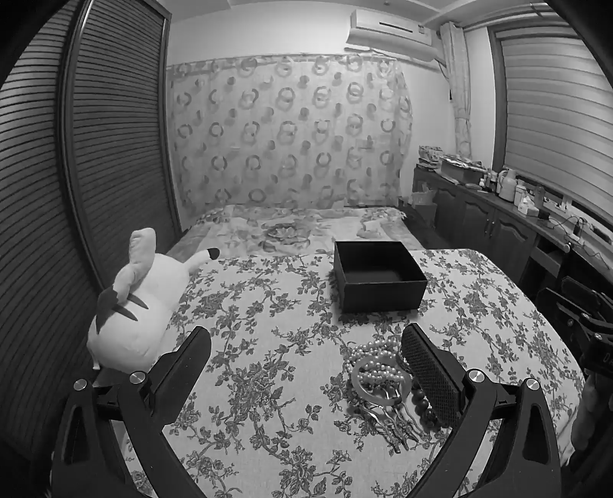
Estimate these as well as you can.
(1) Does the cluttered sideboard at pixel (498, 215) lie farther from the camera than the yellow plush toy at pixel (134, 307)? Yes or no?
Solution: Yes.
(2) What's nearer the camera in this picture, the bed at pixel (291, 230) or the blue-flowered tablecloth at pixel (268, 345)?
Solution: blue-flowered tablecloth
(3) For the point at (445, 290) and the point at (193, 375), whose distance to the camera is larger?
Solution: point at (445, 290)
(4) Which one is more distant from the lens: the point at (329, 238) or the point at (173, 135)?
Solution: point at (173, 135)
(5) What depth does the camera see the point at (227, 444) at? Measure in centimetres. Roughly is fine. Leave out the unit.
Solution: 17
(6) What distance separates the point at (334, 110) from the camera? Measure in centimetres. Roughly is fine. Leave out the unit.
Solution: 181
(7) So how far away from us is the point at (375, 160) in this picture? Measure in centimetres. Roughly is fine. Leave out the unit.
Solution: 206
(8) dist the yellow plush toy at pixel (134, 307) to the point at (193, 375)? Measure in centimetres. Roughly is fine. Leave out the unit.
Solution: 53
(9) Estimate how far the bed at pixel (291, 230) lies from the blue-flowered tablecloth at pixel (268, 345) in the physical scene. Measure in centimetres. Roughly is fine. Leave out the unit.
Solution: 105
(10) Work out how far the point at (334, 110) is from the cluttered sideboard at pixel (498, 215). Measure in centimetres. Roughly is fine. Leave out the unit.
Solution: 161
